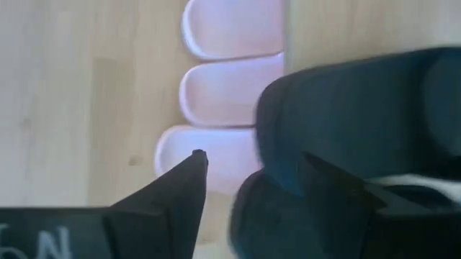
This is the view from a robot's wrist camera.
Sorting the pink slide at (223, 86) and the neighbour slide at (227, 144) by pixel row counted from the top, smallest first, which ends up first in the list: the neighbour slide at (227, 144) or the pink slide at (223, 86)?
Answer: the pink slide
A curtain is raised over the photo from its bottom edge. Which of the pink slide at (223, 86) or the neighbour slide at (227, 144) gets covered first?
Answer: the neighbour slide
